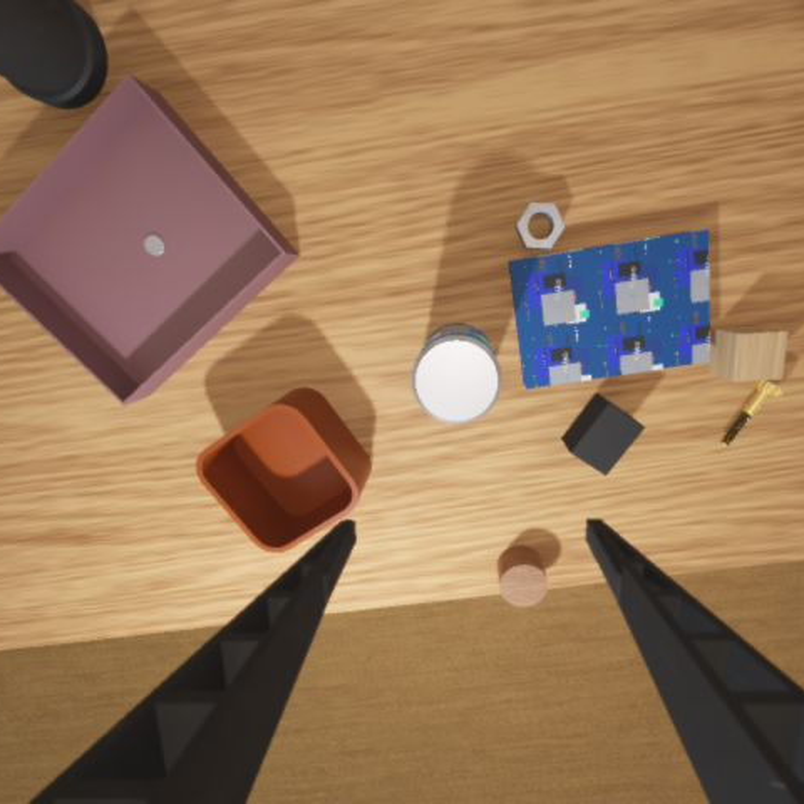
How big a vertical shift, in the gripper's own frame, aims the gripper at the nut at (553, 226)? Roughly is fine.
13 cm up in the tool frame.
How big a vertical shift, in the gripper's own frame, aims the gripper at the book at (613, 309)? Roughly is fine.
6 cm up in the tool frame.
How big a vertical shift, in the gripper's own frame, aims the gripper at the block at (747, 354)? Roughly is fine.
2 cm up in the tool frame.
